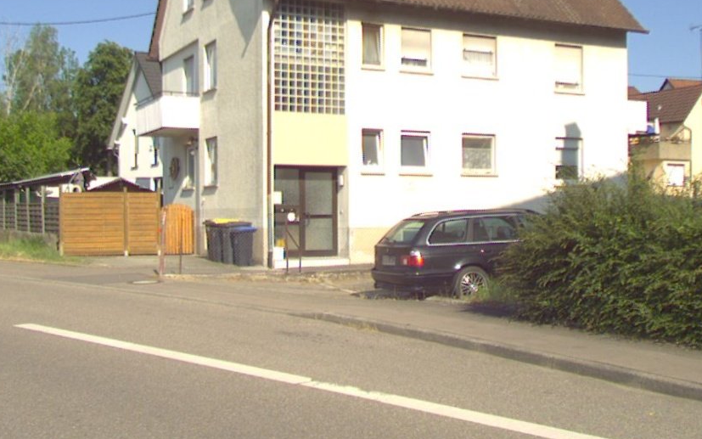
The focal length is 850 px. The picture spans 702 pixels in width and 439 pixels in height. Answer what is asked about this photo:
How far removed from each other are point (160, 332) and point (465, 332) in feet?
11.2

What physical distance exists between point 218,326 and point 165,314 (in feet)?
4.80

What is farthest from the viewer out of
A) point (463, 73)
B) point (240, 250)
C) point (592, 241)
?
point (463, 73)

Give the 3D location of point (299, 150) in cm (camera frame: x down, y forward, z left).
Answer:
(-167, 2115, 131)

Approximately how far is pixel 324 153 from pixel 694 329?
1393 centimetres

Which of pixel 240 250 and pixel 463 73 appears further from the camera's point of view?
pixel 463 73

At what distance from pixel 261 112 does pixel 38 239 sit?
342 inches

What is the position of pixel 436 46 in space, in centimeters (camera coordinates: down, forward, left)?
(-456, 2300, -229)

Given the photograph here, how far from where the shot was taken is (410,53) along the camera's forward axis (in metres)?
23.0

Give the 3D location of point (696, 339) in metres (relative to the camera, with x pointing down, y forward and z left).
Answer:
(1.09, 8.14, -3.22)

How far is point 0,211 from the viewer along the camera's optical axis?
30669mm

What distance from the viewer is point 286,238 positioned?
1798 centimetres

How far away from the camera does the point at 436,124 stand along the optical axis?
75.6 feet

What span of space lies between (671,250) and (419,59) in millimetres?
15169

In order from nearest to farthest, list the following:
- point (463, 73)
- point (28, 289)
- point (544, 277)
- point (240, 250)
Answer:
point (544, 277), point (28, 289), point (240, 250), point (463, 73)

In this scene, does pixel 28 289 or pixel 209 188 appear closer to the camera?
pixel 28 289

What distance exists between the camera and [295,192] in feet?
71.0

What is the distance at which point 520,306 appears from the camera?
10397 mm

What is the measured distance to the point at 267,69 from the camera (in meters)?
20.6

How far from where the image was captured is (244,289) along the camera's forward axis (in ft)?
45.4

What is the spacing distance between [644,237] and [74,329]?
6.35 metres

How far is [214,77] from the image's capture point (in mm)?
24177

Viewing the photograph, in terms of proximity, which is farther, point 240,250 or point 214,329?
point 240,250
